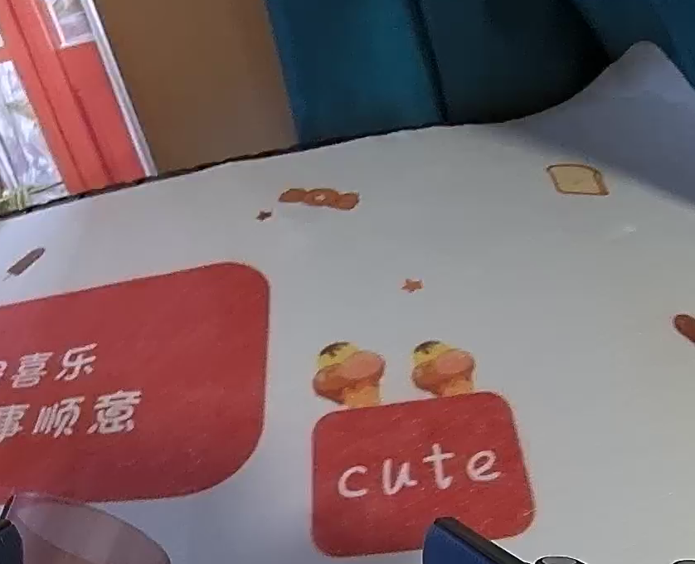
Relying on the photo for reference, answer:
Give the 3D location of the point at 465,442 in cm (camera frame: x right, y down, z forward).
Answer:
(5.4, 6.9, 26.6)

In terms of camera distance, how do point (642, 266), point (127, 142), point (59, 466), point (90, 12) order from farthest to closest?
point (127, 142)
point (90, 12)
point (642, 266)
point (59, 466)

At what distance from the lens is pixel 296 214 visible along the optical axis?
43.3 centimetres

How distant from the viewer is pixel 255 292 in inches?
14.61

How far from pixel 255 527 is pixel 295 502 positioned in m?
0.020

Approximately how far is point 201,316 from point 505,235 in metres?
0.194

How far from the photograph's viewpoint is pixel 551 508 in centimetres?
23.4

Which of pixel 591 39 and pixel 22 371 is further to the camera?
pixel 591 39

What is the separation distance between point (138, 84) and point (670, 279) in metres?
0.592

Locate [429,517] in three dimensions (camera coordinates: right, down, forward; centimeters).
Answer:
(3.6, 9.4, 23.9)

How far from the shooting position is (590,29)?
449 mm

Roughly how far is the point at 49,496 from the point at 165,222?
24.5 centimetres

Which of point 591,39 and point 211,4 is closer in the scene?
point 591,39

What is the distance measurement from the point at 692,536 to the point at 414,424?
138 millimetres

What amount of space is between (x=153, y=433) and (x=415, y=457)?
0.131 m

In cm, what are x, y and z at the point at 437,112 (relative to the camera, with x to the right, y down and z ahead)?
(8.1, -14.7, 52.1)

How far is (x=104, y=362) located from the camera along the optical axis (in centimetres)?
34.1

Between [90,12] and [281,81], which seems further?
[90,12]

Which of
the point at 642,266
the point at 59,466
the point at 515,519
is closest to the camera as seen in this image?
the point at 515,519

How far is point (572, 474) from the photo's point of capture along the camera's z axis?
0.804 feet

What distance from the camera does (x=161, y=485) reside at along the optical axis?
10.51 inches

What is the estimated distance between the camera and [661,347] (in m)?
0.294

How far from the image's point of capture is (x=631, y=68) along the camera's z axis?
0.442 m
